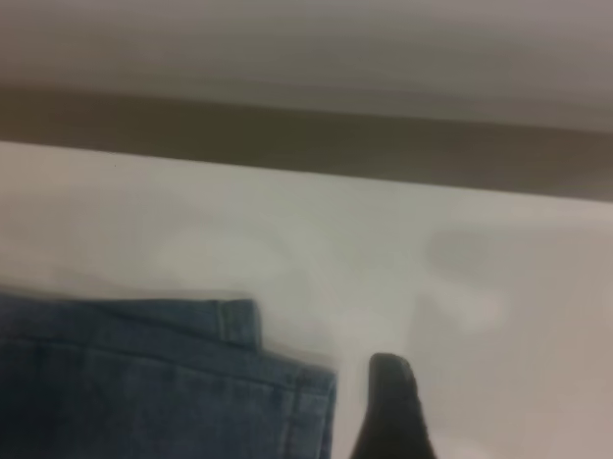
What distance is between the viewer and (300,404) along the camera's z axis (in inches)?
12.95

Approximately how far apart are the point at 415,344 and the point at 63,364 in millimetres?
202

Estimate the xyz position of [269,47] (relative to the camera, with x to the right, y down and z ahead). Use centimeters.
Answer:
(-2.2, -10.8, 35.8)

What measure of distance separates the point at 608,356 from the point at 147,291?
0.254 metres

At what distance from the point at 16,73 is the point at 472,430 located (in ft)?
1.199

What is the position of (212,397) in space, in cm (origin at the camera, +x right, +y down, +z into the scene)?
(-5.3, 9.4, 33.3)

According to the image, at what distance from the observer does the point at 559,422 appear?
1.025 feet

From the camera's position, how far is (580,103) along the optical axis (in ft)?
1.183

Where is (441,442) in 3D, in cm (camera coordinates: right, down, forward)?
(7.1, 11.2, 31.5)

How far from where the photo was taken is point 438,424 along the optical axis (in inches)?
12.47

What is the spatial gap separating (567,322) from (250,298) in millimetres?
172

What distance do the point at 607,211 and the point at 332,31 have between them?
0.181 meters

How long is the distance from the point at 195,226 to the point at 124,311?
6.4 centimetres

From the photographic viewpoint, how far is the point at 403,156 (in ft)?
1.212

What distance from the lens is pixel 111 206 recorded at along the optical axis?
35.8 centimetres

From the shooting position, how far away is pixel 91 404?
0.341 meters

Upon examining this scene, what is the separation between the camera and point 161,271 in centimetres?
34.7

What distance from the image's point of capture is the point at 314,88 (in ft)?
1.256
